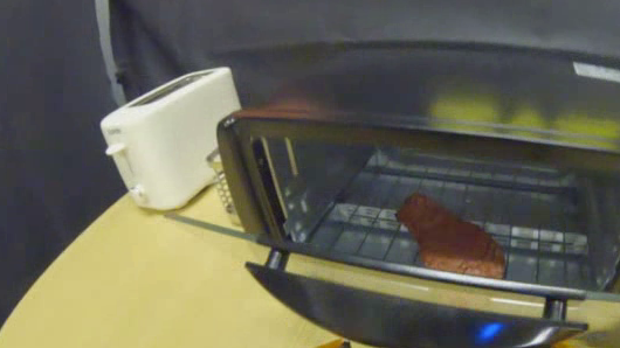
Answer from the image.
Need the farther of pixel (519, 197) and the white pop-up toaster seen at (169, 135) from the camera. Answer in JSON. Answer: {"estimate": "white pop-up toaster seen at (169, 135)"}
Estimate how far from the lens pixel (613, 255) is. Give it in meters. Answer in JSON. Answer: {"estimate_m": 0.18}
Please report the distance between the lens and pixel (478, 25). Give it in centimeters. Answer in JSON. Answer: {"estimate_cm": 47}
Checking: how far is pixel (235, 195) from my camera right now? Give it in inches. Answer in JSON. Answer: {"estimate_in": 11}
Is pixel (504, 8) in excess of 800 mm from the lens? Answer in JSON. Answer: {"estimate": false}
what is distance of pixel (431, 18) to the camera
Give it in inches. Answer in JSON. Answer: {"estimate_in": 20}
